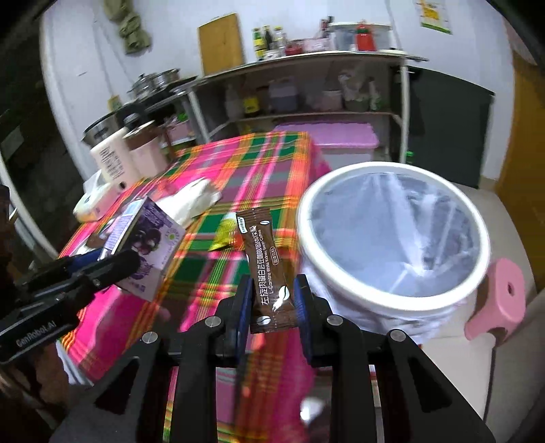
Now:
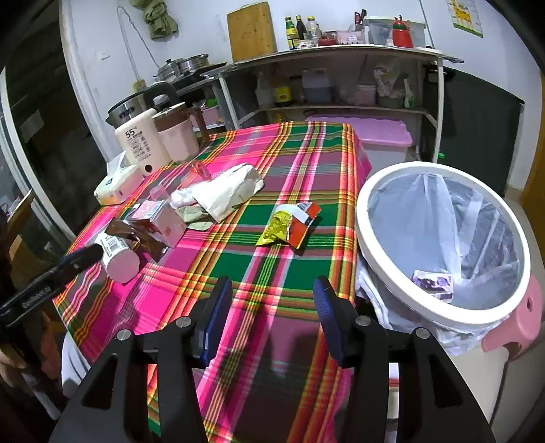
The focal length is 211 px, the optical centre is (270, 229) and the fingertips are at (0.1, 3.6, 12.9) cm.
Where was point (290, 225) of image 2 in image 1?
[233, 231]
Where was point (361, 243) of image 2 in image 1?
[303, 242]
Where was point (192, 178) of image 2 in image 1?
[161, 194]
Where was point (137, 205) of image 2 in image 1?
[112, 221]
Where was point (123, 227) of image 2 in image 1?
[100, 241]
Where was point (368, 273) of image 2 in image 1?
[313, 269]
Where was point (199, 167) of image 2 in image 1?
[166, 183]
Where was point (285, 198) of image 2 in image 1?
[239, 207]
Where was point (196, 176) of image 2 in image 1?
[163, 191]
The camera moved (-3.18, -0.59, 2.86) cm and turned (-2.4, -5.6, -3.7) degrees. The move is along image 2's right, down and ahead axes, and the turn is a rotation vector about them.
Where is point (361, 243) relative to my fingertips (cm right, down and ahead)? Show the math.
Same point in image 1: (303, 242)
Lens distortion: too large to triangulate
Depth ≈ 18.1 cm
Right of the camera ≈ 8.4 cm
Down from the camera ≈ 1.3 cm
Offset = (right, down, depth) − fingertips = (8.4, 1.3, 18.1) − (0.1, 3.6, 12.9) = (8.3, -2.3, 5.2) cm
Between the fingers? no
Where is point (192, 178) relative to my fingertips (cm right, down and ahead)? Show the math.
Same point in image 1: (161, 194)
Lens distortion: too large to triangulate
Depth ≈ 31.0 cm
Right of the camera ≈ -12.3 cm
Down from the camera ≈ -8.0 cm
Offset = (right, down, depth) − fingertips = (-12.3, -8.0, 31.0) − (0.1, 3.6, 12.9) = (-12.4, -11.6, 18.1) cm
Between the fingers? no
